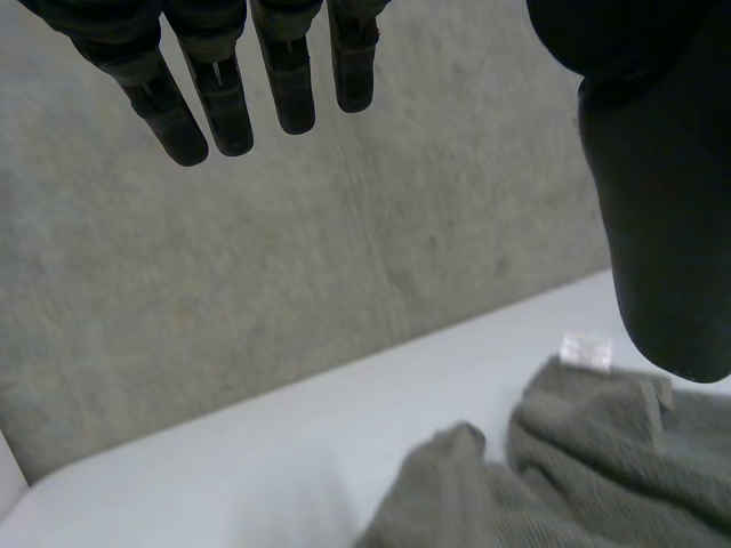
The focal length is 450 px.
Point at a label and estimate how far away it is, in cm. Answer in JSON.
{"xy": [585, 351], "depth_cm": 44.9}
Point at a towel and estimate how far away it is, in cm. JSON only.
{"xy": [594, 458], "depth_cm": 36.0}
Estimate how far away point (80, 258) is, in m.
0.600
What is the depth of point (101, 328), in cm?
61.9
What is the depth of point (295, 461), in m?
0.515
